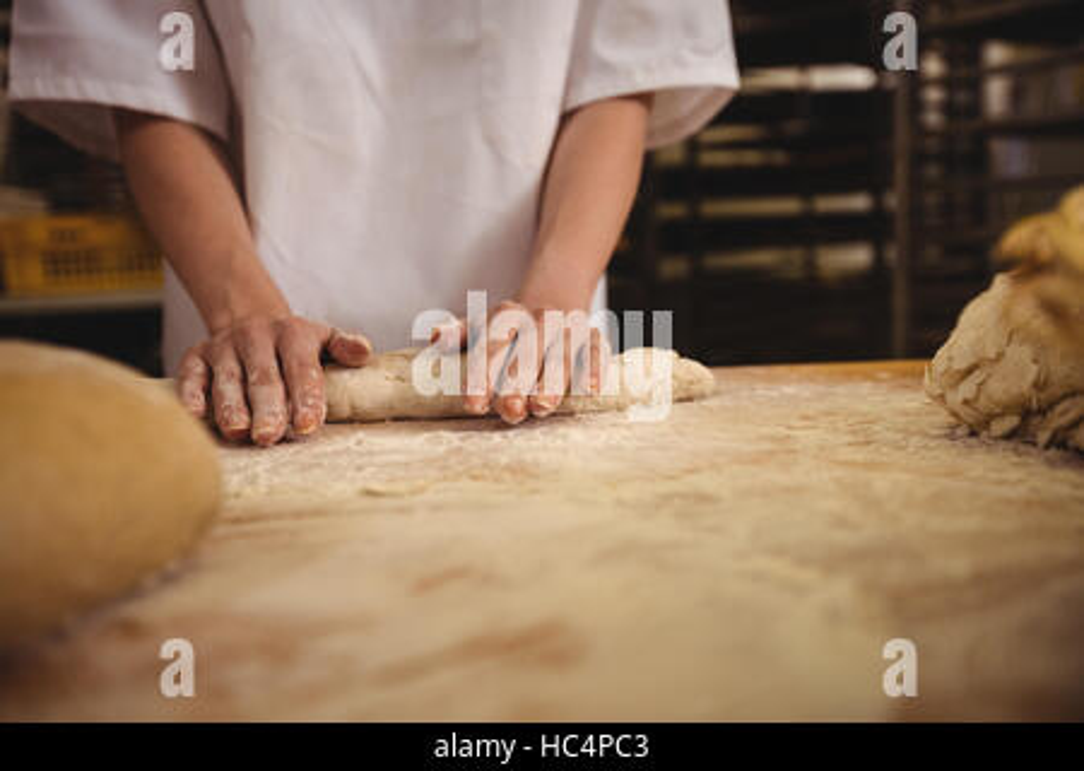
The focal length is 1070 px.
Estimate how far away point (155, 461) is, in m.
0.43
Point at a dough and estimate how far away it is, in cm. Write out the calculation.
Location: (403, 398)
Edge pixels: (326, 389), (711, 379)
Span in the image = √((711 - 326)² + (389 - 379)²) = 385 px
True span ≈ 25.0 cm
Depth = focal length · true span / span in the image = 1070 · 25.0 / 385 = 69.5 cm
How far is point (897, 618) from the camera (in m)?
0.40
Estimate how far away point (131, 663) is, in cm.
38.3
